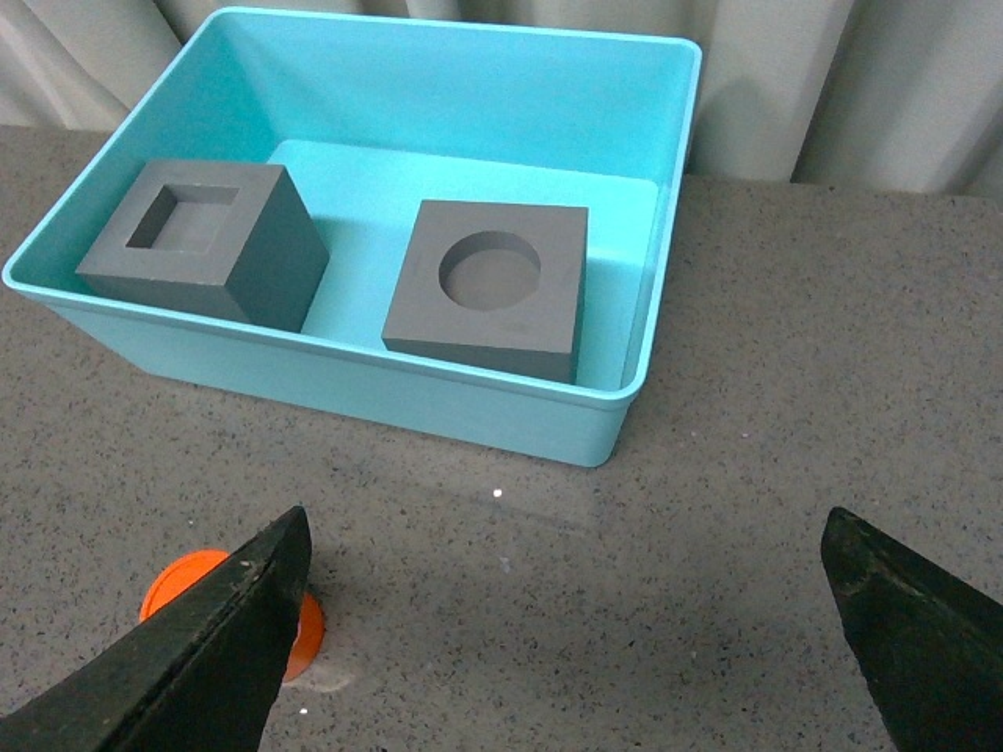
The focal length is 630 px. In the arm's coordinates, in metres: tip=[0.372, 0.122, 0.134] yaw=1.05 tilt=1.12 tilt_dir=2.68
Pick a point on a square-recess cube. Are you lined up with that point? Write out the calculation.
Square-recess cube: pixel (210, 238)
Spot straight below the gripper: (571, 701)
Error right in the image: about -0.191 m
Error up in the image: about 0.226 m
Image right, in the arm's axes = (cos(yaw), sin(yaw)) = (cos(1.05), sin(1.05)) = (0.498, 0.867)
Image up, in the arm's axes = (-sin(yaw), cos(yaw)) = (-0.867, 0.498)
Move = error right * image right + error up * image up = -0.191 * (0.498, 0.867) + 0.226 * (-0.867, 0.498) = (-0.291, -0.053) m
New position = tip + move = (0.372, 0.122) + (-0.291, -0.053) = (0.081, 0.069) m
Distance to move = sqrt((-0.291)^2 + (-0.053)^2) = 0.296 m
Lined up (within 0.02 m)? 0.296 >= 0.02, so no
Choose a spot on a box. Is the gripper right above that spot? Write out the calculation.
Box: pixel (384, 113)
Spot straight below the gripper: (571, 701)
Error right in the image: about -0.113 m
Error up in the image: about 0.372 m
Image right, in the arm's axes = (cos(yaw), sin(yaw)) = (cos(1.05), sin(1.05)) = (0.498, 0.867)
Image up, in the arm's axes = (-sin(yaw), cos(yaw)) = (-0.867, 0.498)
Move = error right * image right + error up * image up = -0.113 * (0.498, 0.867) + 0.372 * (-0.867, 0.498) = (-0.379, 0.087) m
New position = tip + move = (0.372, 0.122) + (-0.379, 0.087) = (-0.007, 0.209) m
Distance to move = sqrt((-0.379)^2 + 0.087^2) = 0.389 m
Lined up (within 0.02 m)? 0.389 >= 0.02, so no
